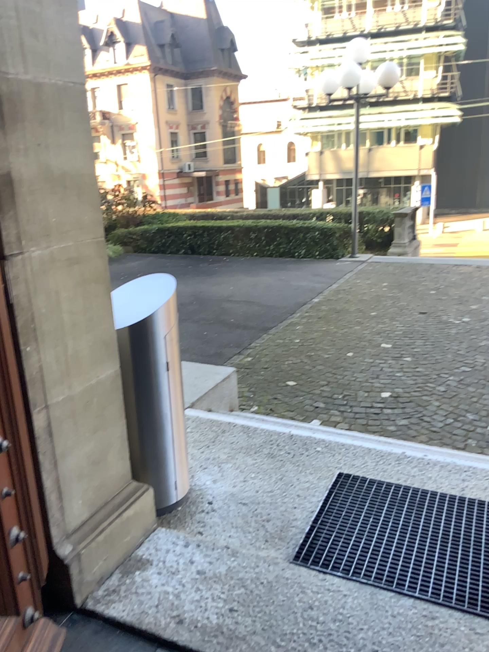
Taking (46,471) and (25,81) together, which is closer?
(25,81)

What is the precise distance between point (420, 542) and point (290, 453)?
0.92 meters

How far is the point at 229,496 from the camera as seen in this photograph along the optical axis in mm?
2592

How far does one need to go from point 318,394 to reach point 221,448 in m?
1.88

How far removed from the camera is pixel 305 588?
1975mm

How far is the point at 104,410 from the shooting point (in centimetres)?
212

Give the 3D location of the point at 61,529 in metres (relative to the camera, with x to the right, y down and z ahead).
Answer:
(-0.64, 0.74, 1.89)

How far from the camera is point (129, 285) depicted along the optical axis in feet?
8.34

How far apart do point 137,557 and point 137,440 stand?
1.53 feet

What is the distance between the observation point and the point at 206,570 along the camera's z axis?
82.3 inches

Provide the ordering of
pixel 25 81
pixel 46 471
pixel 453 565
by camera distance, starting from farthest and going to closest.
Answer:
pixel 453 565 → pixel 46 471 → pixel 25 81

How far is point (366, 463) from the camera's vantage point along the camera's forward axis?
2.84 meters

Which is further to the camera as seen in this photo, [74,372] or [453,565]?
[453,565]

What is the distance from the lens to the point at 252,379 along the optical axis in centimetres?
500

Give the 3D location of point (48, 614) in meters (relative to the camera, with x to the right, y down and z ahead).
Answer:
(-0.68, 1.02, 1.87)

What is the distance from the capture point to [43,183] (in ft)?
5.61

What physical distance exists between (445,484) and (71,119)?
228cm

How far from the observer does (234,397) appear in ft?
15.0

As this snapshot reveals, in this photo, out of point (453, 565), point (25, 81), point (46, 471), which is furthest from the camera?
point (453, 565)

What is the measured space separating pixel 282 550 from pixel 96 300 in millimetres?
1245

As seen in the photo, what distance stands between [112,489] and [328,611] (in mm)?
952

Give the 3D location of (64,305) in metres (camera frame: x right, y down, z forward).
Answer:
(-0.61, -0.05, 1.85)
